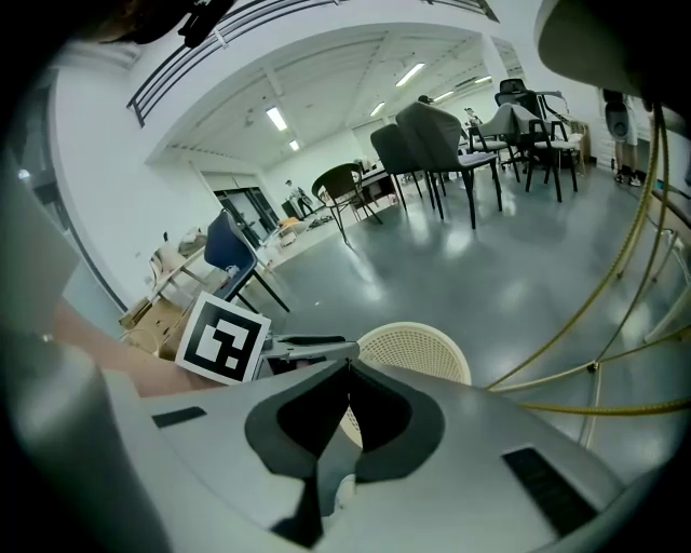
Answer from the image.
What distance is there between the point at <378, 198> and the point at <324, 246>, in m? 1.02
What's the camera depth reading for the point at <285, 164>, in m? 5.00
Tell me the distance between the camera and the point at <385, 184>. (Unit: m) 2.00
Of the point at <488, 334> and the point at <409, 197>, is the latter farther from the camera? Yes or no? Yes
Which object, the point at <324, 246> or the point at <479, 237>, has more distance to the camera? point at <324, 246>
Give the depth of the point at <378, 198> relative to the camera. (Unit: m) 2.10
